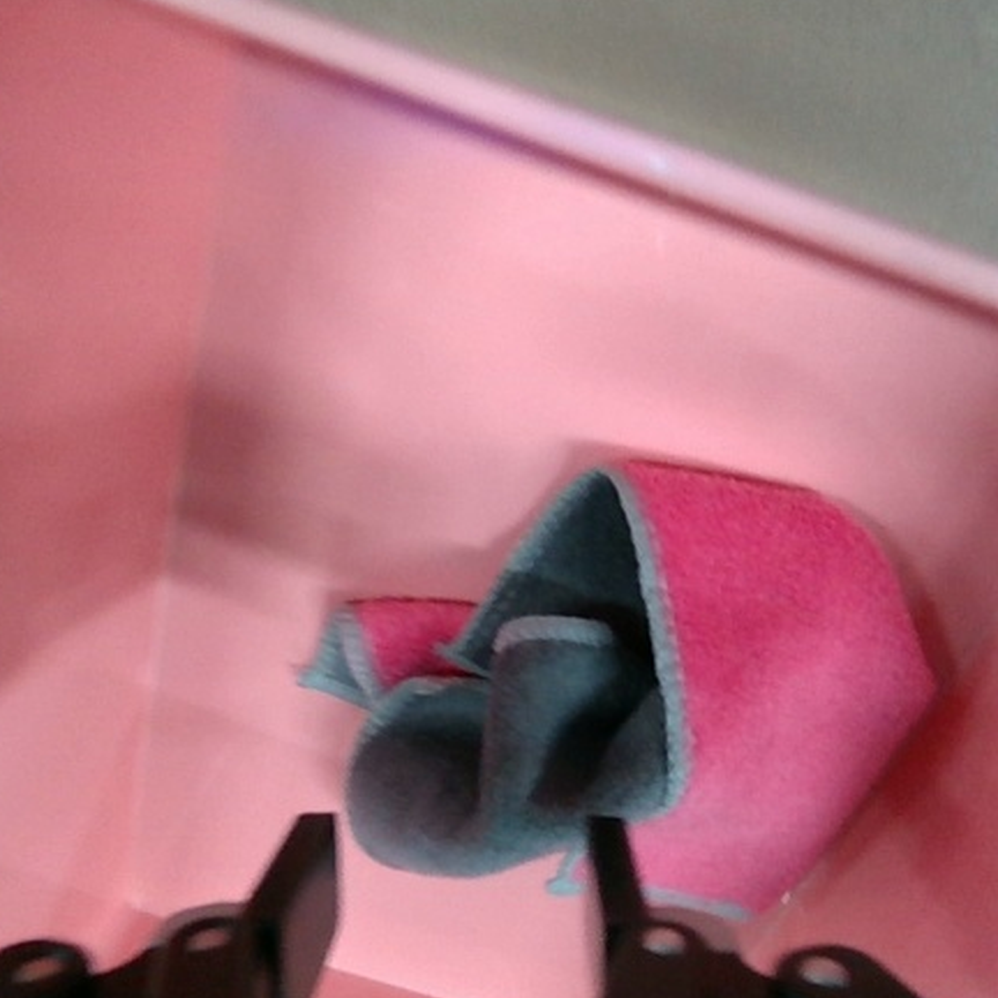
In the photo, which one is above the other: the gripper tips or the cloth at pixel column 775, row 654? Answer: The cloth at pixel column 775, row 654 appears above the gripper tips in the photo.
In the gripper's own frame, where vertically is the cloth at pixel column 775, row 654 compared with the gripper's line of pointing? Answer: 2.7 centimeters up in the tool frame.
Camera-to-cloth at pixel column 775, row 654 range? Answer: I'd estimate 21.3 centimeters.
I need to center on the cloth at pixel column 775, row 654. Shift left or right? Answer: Should be right.
